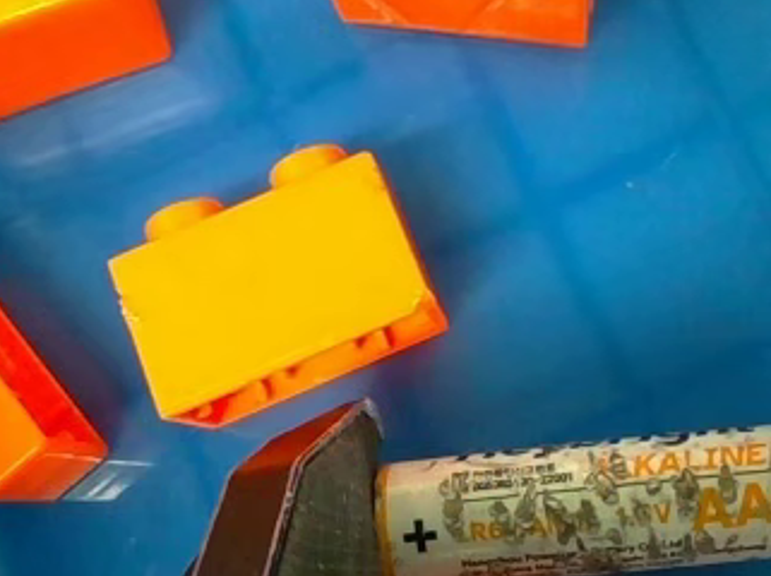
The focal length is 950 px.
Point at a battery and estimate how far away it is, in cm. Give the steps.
Location: (716, 495)
Endpoints: (598, 442), (610, 571)
Size in pixels = sqrt((610 - 598)^2 + (571 - 442)^2) = 130 px
Real size: about 1.3 cm
Distance = focal length * real size / size in pixels = 950 * 1.3 / 130 = 9.5 cm
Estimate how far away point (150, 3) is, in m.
0.118
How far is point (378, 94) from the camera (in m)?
0.120
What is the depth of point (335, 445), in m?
0.095
